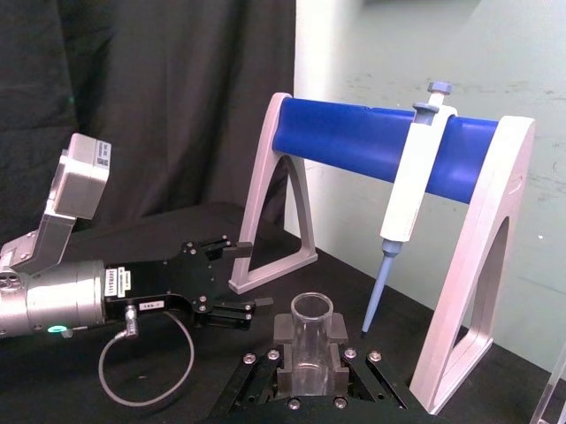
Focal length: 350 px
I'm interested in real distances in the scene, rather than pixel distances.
Pixel (294,218) is how far from pixel (234,246)? No need to be exact.
65 centimeters
Does pixel (234,246) lie beyond 18 centimeters of the camera?
yes
Does the camera see pixel (250,150) at a greater distance than pixel (439,117)?
yes
Is pixel (243,146) set back farther from the camera than pixel (83,75)?
yes
Which is nearest the camera out of pixel (294,218) and pixel (372,309)?
pixel (372,309)
